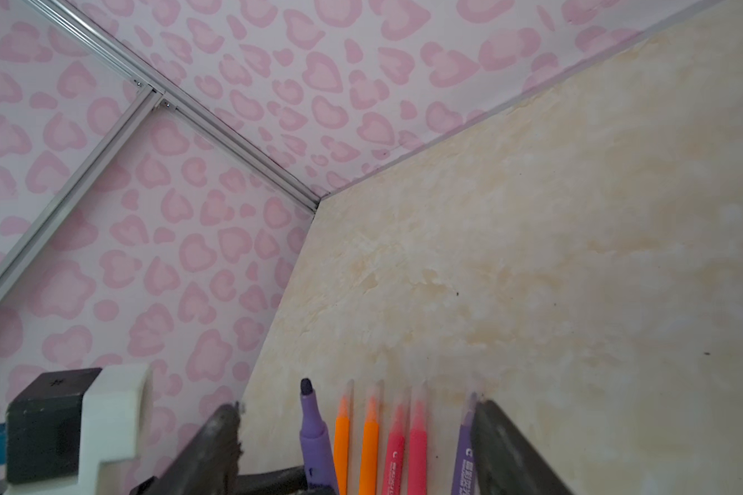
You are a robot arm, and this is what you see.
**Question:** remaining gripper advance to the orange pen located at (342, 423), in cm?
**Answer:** 20.9 centimetres.

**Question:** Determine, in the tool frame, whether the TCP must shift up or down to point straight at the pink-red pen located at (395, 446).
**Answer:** Down.

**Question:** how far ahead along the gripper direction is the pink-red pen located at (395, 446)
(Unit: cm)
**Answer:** 15.6 centimetres.

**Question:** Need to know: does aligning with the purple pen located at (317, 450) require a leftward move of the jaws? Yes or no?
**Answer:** Yes.

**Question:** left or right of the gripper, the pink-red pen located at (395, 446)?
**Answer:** Right.

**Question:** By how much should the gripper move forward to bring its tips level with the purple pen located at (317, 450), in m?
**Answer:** 0.055 metres.

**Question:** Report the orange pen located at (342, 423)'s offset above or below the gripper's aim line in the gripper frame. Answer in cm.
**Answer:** 29.6 centimetres down.

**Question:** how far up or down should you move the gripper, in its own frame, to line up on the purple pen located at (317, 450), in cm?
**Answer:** 9.7 centimetres down.

